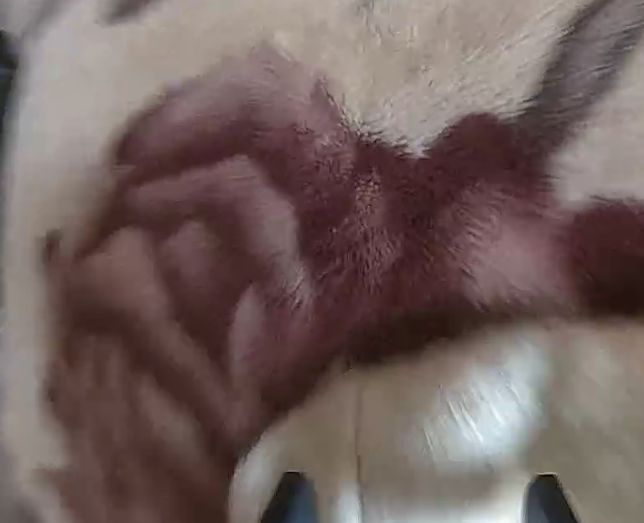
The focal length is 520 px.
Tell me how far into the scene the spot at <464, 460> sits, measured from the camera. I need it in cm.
Around 12.8 cm.

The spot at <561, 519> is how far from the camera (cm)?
I'd estimate 8.1 cm.

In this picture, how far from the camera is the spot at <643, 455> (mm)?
99 mm, roughly.

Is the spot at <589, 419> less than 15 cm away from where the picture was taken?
Yes

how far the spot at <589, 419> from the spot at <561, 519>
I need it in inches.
Somewhere around 1.5 in.

